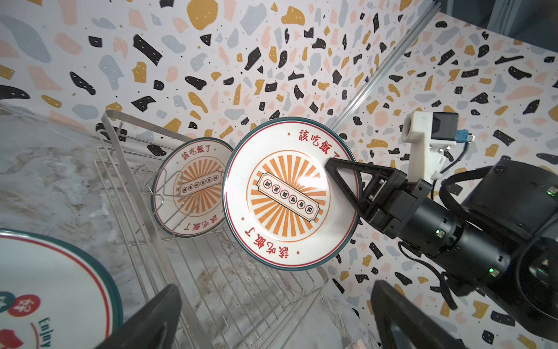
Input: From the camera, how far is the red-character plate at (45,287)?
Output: ~18.5 cm
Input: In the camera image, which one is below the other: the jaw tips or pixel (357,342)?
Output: pixel (357,342)
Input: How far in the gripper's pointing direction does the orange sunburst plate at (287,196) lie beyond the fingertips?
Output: ~16.7 cm
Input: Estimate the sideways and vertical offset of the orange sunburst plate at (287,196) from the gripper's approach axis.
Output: 1.8 cm to the right, 4.5 cm down
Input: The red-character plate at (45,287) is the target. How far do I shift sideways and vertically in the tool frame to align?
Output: 21.8 cm to the left, 7.7 cm down
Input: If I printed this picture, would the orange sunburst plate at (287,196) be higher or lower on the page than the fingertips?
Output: higher
